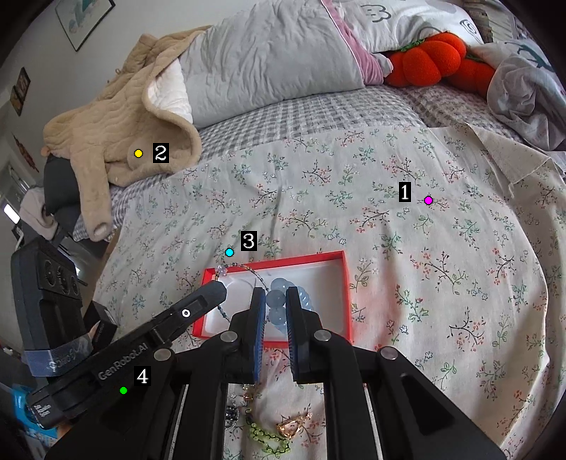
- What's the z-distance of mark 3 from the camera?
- roughly 13.8 inches
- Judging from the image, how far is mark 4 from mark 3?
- roughly 12.2 inches
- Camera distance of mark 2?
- roughly 28.7 inches
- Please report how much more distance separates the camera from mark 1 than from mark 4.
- roughly 9.2 inches
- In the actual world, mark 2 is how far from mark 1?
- roughly 38.6 inches
